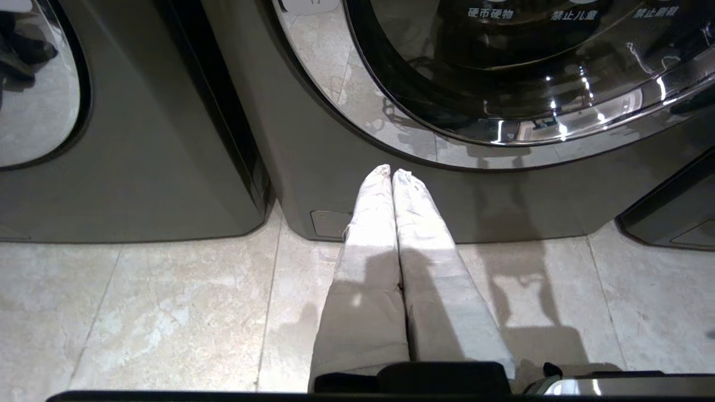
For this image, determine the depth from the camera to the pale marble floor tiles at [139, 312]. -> 73.2 cm.
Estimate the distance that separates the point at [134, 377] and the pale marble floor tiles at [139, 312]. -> 12.1 cm.
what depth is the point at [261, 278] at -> 76.4 cm.
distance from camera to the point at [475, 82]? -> 42.7 cm.
